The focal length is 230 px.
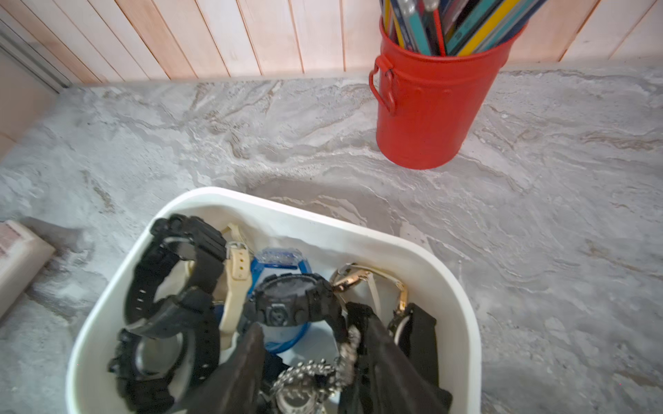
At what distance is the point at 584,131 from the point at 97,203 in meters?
0.58

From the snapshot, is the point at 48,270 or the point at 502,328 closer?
the point at 502,328

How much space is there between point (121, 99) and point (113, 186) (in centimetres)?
20.7

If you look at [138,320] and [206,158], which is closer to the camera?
[138,320]

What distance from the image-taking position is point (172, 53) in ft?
1.32

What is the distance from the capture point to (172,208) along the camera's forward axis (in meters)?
0.20

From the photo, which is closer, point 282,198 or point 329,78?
point 282,198

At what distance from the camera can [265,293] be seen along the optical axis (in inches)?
5.68

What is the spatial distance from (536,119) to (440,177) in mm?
120

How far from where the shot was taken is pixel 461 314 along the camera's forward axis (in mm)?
127

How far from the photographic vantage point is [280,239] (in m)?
0.21

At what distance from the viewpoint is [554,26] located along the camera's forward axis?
26.9 centimetres

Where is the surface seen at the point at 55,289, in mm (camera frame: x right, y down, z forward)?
(-308, 93, 271)

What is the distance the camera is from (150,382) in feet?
0.55

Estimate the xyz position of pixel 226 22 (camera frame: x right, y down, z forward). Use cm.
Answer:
(-13.6, -25.3, 34.6)

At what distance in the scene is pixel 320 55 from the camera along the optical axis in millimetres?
356

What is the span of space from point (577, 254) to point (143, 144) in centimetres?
52.3
